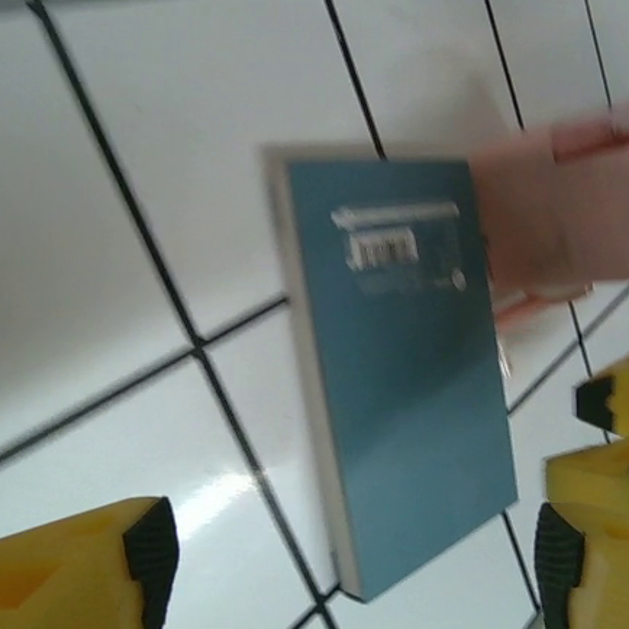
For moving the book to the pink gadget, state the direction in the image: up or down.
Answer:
up
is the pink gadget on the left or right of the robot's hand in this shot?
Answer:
right
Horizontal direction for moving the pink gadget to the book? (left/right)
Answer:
left
